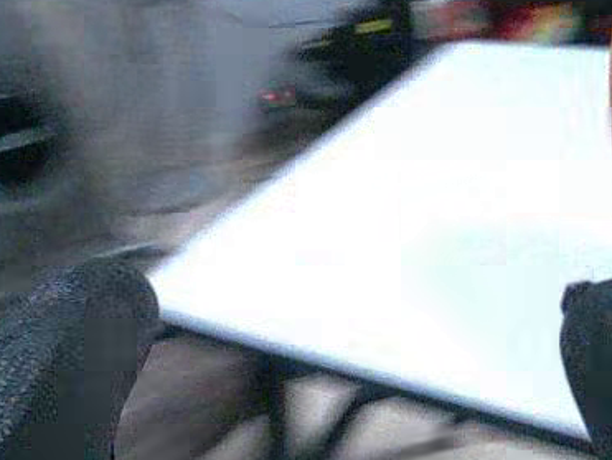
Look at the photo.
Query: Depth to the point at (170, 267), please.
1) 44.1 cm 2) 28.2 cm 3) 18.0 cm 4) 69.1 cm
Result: 1
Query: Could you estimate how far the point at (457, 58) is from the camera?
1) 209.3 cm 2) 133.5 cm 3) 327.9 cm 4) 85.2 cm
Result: 4
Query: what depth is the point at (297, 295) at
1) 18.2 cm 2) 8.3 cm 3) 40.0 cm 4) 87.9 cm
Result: 3
